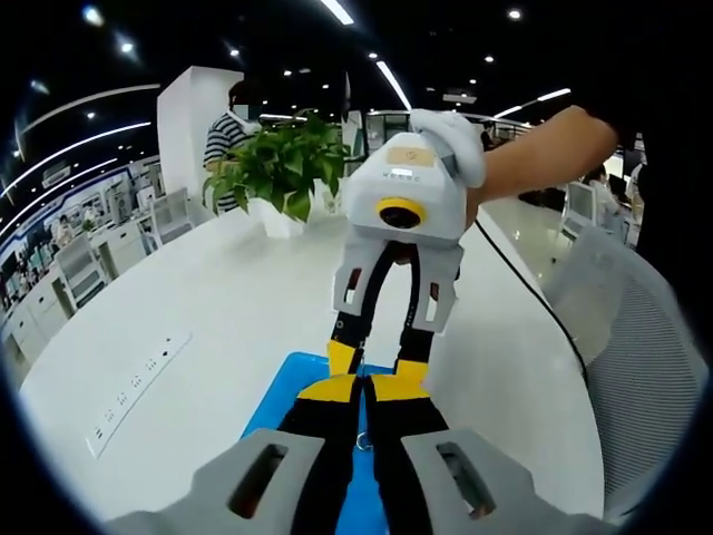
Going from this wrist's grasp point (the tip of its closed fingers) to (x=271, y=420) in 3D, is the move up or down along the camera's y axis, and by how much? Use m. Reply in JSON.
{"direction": "down", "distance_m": 0.076}

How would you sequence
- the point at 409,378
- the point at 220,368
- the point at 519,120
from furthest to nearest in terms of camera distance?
the point at 519,120
the point at 220,368
the point at 409,378

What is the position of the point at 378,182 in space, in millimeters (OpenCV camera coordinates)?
(8, -44, 113)

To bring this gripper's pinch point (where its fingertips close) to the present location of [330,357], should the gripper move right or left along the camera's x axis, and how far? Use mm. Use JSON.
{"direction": "left", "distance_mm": 26}

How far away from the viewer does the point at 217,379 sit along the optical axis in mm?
232

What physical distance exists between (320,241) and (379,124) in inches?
234.87

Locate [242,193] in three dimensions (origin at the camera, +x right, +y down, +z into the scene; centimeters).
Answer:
(-30.2, -19.1, 52.0)

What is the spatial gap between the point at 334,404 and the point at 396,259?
0.410 ft

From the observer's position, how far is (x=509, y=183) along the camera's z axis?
0.187 meters

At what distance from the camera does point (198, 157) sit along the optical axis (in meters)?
2.084

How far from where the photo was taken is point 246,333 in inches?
12.13

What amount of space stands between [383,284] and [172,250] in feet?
2.519

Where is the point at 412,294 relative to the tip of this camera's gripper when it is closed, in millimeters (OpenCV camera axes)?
(32, -40, 47)

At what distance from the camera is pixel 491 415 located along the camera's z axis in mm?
181

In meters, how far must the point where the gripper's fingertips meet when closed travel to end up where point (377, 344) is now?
0.178

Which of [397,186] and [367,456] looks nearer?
[397,186]

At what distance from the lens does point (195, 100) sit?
177.0 centimetres

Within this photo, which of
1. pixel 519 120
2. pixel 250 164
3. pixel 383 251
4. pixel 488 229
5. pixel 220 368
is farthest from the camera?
pixel 519 120

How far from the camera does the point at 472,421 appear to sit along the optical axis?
179 millimetres

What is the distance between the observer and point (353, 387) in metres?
0.098

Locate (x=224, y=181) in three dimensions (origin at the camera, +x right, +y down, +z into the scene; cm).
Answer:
(-32.2, -20.6, 45.8)

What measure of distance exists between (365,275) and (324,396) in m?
0.100

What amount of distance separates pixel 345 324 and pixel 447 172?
0.120m

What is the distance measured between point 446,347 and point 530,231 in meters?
3.564

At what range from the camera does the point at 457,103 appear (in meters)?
4.151

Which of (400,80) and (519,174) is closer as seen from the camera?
(519,174)

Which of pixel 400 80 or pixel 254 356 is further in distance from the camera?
pixel 400 80
